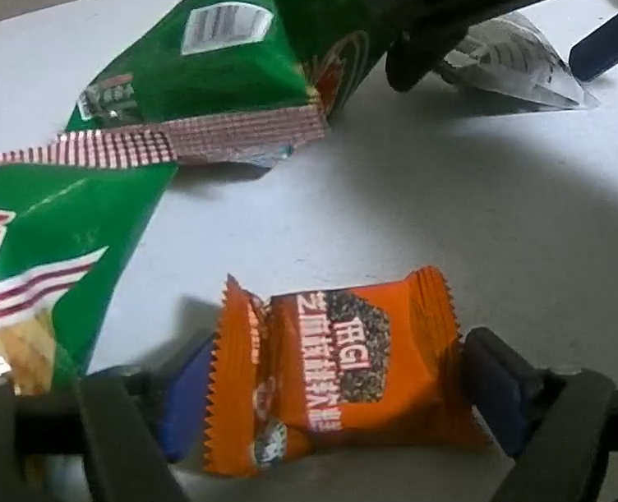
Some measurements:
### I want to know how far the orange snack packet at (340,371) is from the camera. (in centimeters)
13.8cm

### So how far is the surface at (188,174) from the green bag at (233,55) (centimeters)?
6.5cm

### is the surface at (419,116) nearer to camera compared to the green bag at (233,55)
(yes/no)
no

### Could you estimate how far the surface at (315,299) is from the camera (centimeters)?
15.1cm

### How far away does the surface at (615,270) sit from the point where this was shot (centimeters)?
18.4cm

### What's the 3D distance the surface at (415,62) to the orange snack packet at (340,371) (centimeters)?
12.4cm

